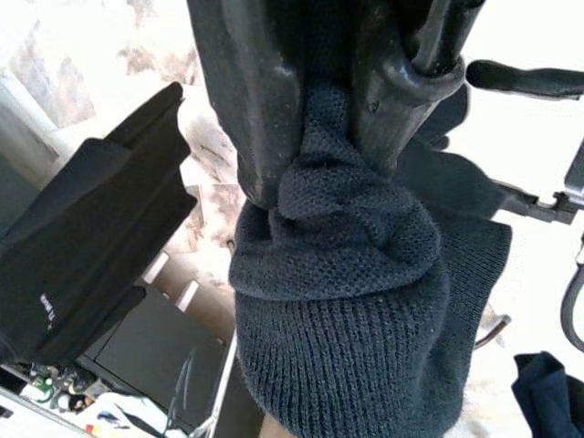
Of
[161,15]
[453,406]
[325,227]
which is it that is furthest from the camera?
[161,15]

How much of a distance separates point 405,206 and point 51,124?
1433 mm

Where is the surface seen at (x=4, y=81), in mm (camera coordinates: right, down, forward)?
(-862, -389, 1103)

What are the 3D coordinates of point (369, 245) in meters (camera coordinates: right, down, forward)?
(0.013, 0.006, 0.063)

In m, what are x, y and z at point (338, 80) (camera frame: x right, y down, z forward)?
(0.008, -0.022, 0.060)

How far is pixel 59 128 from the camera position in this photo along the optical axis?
48.53 inches

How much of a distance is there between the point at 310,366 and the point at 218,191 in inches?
45.35

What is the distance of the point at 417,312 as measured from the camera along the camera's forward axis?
66mm

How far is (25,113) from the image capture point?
1172mm

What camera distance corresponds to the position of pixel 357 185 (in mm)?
62

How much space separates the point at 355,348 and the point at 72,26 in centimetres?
117.0

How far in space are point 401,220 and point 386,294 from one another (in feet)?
0.045

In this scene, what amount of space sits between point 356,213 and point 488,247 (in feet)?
0.300

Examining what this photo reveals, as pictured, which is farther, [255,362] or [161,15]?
[161,15]

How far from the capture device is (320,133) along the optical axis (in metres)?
0.061

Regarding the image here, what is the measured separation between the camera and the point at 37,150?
45.20 inches

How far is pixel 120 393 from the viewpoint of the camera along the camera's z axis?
2.856 feet

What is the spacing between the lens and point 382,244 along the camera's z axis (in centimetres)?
6.6

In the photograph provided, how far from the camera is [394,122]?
63 millimetres

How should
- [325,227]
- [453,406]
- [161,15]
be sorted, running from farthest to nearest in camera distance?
[161,15], [453,406], [325,227]

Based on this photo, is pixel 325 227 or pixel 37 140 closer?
pixel 325 227

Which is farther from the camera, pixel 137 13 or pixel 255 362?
pixel 137 13

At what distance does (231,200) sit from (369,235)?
1133mm
